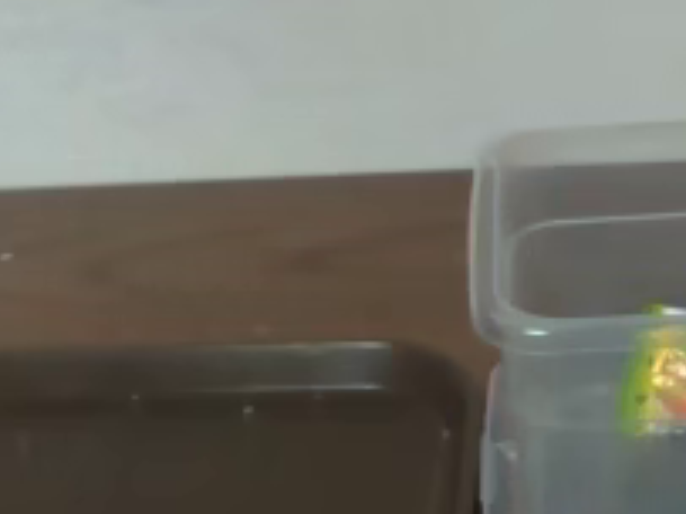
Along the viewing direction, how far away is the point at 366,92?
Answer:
About 61.2 cm
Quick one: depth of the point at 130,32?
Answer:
About 62.0 cm
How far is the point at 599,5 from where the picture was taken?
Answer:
About 56.6 cm
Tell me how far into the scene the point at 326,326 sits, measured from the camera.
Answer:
About 48.8 cm
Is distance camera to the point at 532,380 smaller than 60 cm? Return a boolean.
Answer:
True
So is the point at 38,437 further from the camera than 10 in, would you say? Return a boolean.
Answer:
True
